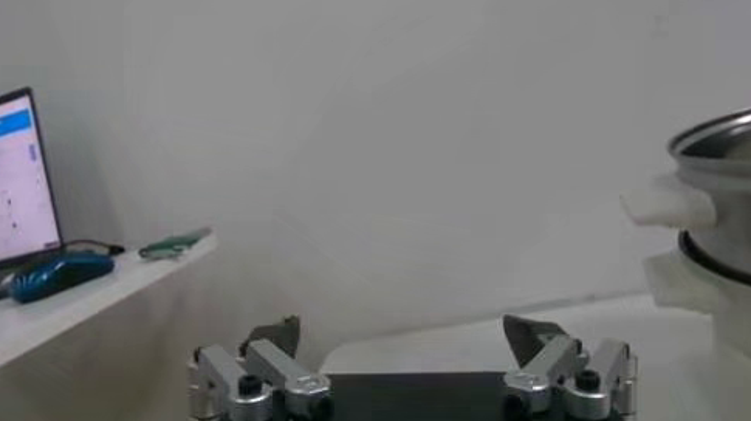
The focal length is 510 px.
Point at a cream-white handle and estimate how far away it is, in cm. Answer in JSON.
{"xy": [666, 203], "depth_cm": 32.6}
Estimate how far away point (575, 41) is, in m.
0.61
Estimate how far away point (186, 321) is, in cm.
81.7
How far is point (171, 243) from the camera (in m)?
0.57
